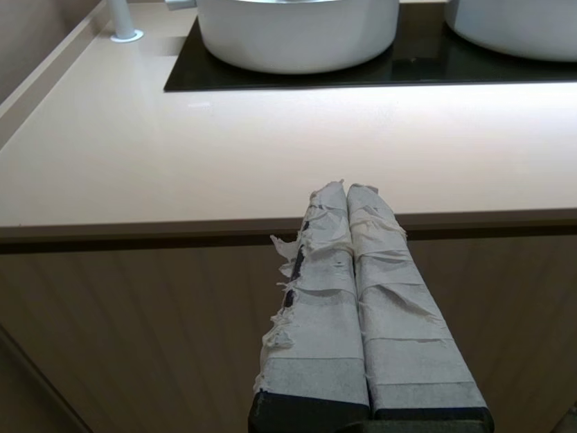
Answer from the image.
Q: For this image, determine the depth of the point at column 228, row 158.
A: 51.6 centimeters
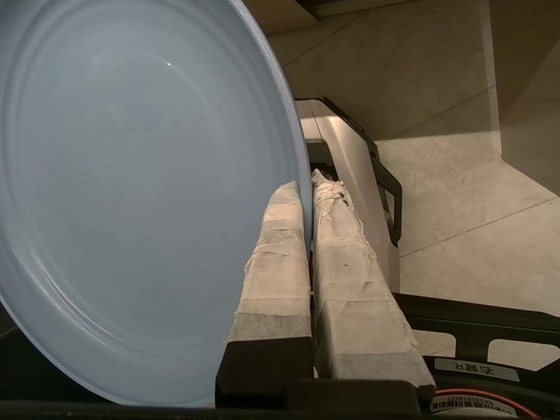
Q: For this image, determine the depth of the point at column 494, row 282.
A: 107.1 centimeters
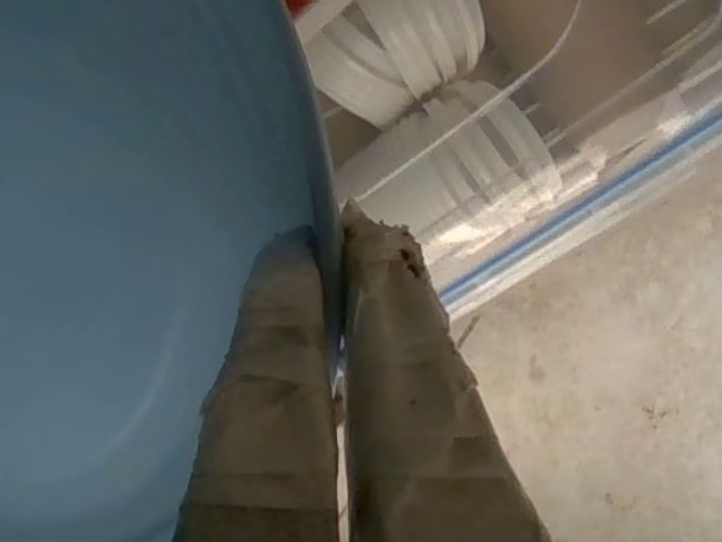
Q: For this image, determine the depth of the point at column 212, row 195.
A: 15.3 centimeters
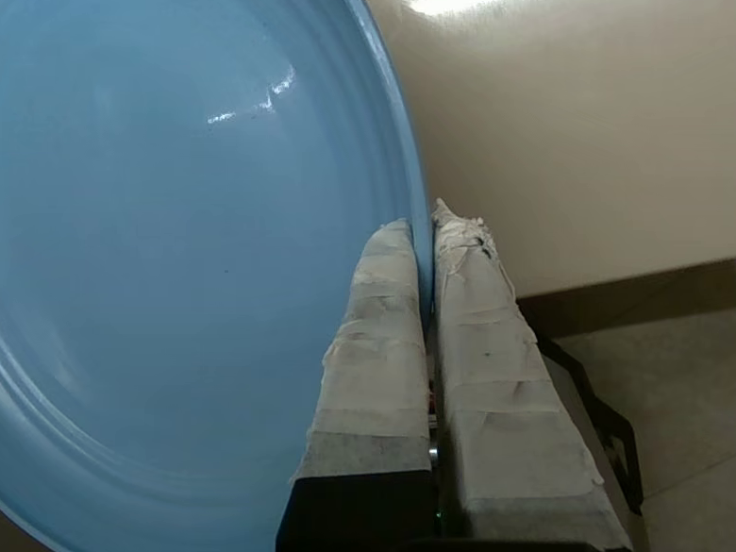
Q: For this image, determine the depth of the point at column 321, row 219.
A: 15.0 centimeters
